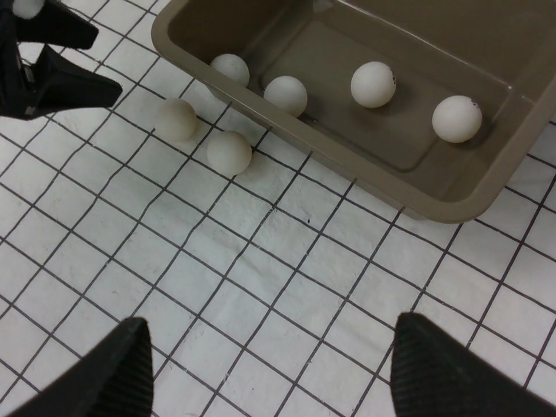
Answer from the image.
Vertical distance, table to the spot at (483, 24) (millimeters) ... 46
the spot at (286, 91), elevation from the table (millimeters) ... 37
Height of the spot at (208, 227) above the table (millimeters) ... 0
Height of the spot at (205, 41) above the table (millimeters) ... 33
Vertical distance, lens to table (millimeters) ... 429
